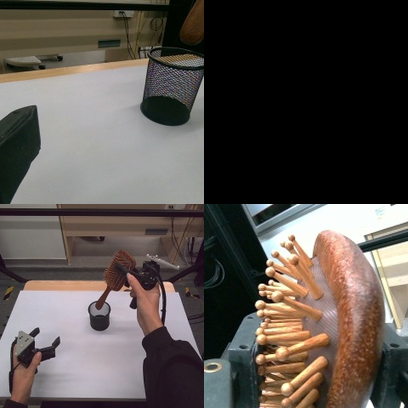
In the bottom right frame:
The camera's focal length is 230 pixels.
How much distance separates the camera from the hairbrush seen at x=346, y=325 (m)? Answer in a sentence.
The range from the camera to the hairbrush seen at x=346, y=325 is 0.068 m.
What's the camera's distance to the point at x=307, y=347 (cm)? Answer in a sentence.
The distance from the camera to the point at x=307, y=347 is 8.2 cm.
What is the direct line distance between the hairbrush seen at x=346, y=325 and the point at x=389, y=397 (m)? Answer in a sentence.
The segment joining the hairbrush seen at x=346, y=325 and the point at x=389, y=397 has a length of 0.037 m.
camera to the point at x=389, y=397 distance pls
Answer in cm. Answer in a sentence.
In this image, the depth of the point at x=389, y=397 is roughly 8.3 cm.
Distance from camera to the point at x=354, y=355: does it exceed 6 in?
no
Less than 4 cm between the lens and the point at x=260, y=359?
no
